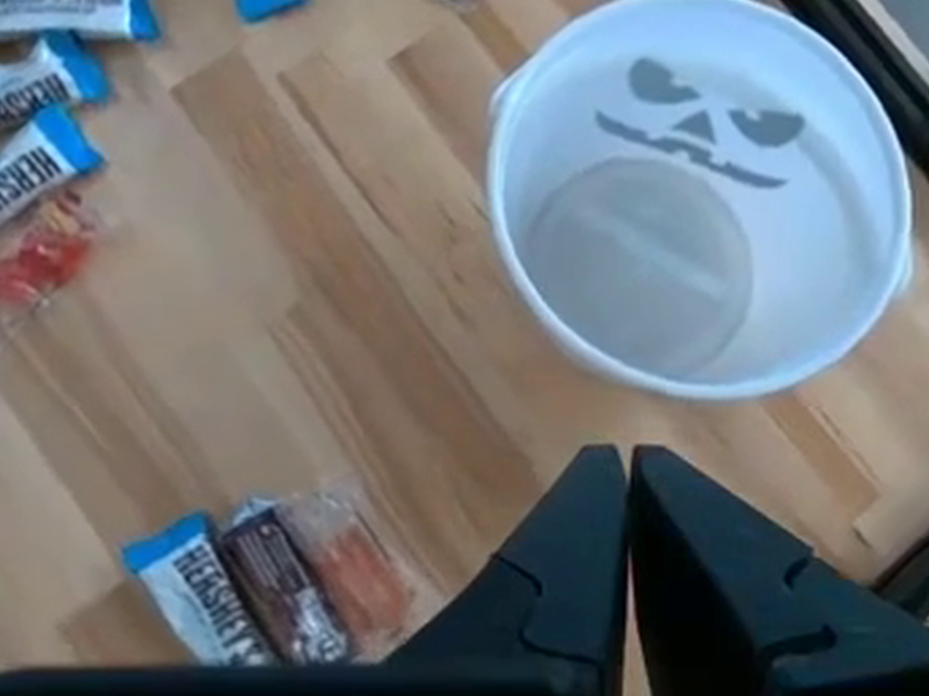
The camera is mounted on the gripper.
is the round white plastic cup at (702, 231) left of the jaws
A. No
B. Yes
A
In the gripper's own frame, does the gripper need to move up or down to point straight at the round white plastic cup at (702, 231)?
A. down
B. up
A
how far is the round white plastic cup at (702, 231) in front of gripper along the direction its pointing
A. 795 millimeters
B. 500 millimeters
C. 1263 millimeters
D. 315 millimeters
D
